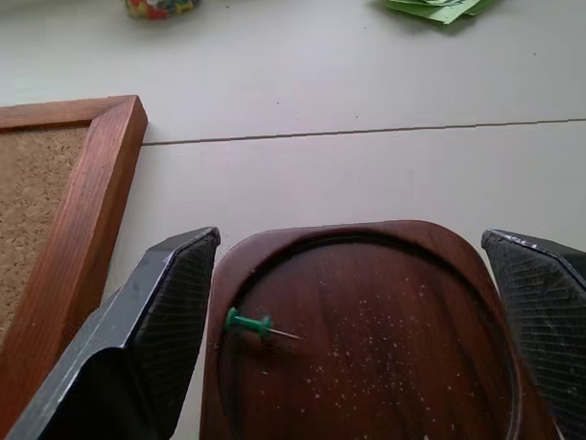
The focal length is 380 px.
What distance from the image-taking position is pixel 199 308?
3.48 inches

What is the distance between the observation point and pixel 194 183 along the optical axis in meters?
0.172

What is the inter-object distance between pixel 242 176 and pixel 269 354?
0.280 feet

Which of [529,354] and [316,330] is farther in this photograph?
[316,330]

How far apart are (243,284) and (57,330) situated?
0.196 feet

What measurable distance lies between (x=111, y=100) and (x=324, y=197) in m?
0.120

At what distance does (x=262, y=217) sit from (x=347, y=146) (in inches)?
2.37

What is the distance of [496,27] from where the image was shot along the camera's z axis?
0.257 meters

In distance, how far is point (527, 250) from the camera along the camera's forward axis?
0.275 feet

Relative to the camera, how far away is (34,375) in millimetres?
107

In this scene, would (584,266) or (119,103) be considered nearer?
(584,266)

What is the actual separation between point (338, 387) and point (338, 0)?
0.284 meters

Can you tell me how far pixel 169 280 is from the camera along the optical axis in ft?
0.232

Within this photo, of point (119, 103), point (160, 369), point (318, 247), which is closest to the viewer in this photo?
point (160, 369)

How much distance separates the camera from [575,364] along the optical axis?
2.71 inches

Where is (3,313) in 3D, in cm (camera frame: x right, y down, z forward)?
(-9.5, 3.1, 12.1)

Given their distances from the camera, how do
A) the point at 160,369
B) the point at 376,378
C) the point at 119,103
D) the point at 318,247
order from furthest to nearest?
the point at 119,103, the point at 318,247, the point at 376,378, the point at 160,369

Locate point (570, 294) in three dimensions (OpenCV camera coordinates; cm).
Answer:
(5.1, 1.4, 7.0)

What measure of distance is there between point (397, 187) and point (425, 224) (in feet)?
0.087

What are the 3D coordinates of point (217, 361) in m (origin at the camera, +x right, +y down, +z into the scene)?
(-0.024, 0.044, 0.117)

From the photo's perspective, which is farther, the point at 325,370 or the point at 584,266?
the point at 325,370

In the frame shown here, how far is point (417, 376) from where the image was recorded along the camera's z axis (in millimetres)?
117

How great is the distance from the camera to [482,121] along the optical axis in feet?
0.645
